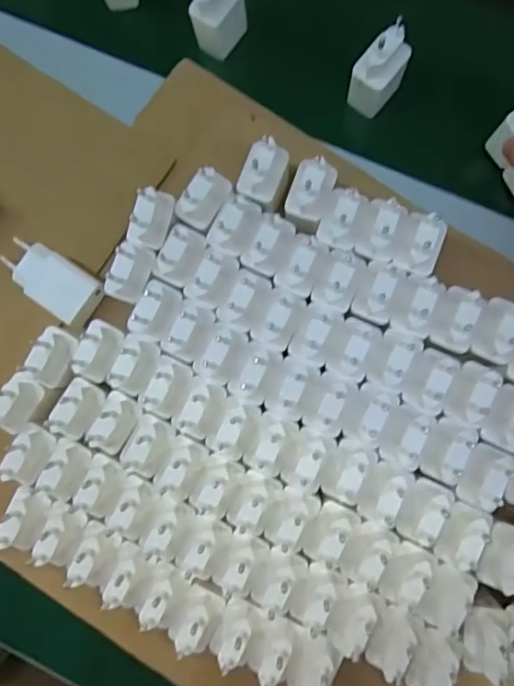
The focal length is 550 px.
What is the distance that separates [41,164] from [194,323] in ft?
1.29

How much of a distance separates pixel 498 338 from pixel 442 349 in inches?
1.38

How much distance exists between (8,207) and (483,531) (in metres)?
0.42

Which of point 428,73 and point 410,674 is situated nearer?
point 410,674

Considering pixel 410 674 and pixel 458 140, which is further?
pixel 458 140

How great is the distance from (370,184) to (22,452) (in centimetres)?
31.8

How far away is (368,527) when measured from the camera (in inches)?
14.16

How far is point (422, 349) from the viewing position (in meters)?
0.36

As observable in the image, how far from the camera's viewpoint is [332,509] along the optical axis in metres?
0.36

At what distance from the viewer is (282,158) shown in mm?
372

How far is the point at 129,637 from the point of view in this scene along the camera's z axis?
1.352ft

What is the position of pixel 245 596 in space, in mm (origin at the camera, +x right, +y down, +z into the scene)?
(-7, 166, 361)

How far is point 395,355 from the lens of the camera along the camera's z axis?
34.9 cm

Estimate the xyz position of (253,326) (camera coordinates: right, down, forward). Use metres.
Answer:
(-0.003, -0.011, 0.373)

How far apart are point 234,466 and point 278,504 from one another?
3.8 cm

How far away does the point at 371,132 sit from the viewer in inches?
18.56

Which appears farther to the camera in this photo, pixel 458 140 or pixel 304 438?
pixel 458 140

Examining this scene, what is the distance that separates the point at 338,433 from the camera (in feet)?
1.20

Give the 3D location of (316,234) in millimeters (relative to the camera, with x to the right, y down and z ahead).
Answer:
(40, -73, 370)

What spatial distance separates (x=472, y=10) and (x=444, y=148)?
0.11m

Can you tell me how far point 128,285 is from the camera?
0.37m
